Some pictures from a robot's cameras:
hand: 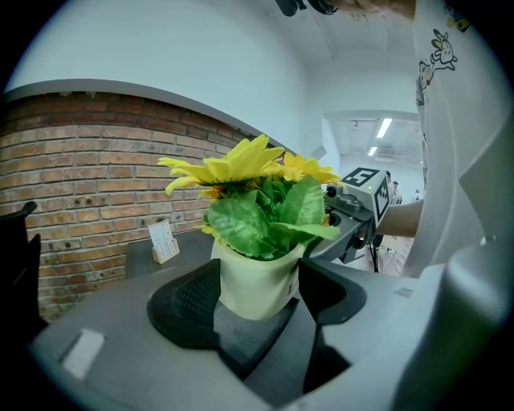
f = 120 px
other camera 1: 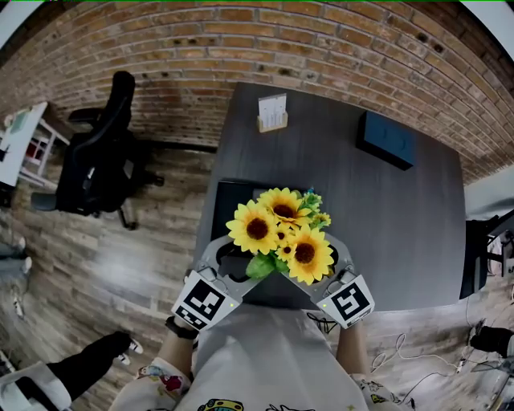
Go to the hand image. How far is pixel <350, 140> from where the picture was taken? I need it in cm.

Somewhere near 342.2 cm.

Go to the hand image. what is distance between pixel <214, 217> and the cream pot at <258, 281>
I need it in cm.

Approximately 5.2 cm.

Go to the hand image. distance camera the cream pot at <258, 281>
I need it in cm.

The depth is 7.4 cm.

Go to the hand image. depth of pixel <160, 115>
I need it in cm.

Its depth is about 40.9 cm.

